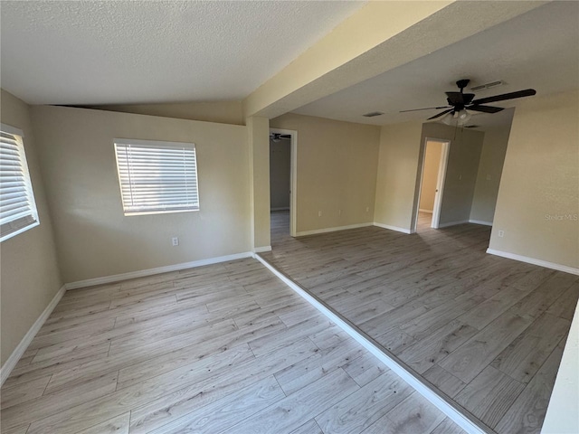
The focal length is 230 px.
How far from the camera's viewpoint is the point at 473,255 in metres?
3.99

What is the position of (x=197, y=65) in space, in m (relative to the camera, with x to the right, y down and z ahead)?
(-0.84, -1.39, 2.08)

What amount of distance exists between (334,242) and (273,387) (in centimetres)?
324

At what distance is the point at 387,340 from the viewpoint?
197 centimetres

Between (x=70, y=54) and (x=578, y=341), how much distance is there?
126 inches

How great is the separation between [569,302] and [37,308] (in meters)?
5.59

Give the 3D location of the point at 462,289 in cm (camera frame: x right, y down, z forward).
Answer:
(214, 90, 281)

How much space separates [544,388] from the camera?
60.9 inches

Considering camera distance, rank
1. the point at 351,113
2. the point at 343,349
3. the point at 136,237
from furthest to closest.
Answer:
the point at 351,113, the point at 136,237, the point at 343,349

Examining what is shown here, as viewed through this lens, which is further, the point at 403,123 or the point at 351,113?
the point at 403,123

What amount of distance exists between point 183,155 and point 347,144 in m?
3.63

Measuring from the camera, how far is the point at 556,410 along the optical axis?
3.10 ft

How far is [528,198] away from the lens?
3.60m

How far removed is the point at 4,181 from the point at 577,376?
12.4 feet

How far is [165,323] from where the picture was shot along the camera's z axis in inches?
89.6

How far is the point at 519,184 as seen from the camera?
12.1 feet

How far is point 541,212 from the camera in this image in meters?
3.50

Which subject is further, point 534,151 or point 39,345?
point 534,151

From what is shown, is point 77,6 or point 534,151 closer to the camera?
point 77,6

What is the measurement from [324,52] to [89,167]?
9.64 feet

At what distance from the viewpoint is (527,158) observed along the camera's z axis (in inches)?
140

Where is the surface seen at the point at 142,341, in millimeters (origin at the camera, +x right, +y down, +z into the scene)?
(-1318, 1116, 2037)

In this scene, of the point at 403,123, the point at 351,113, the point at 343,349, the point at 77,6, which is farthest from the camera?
the point at 403,123
